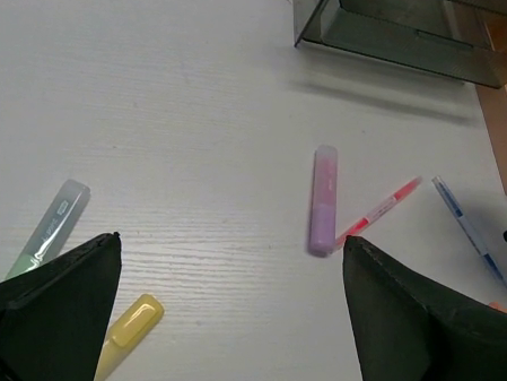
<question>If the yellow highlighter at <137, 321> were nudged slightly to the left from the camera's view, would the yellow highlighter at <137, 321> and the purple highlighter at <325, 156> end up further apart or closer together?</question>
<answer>further apart</answer>
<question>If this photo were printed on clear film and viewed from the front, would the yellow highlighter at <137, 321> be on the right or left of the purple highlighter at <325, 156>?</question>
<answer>left</answer>
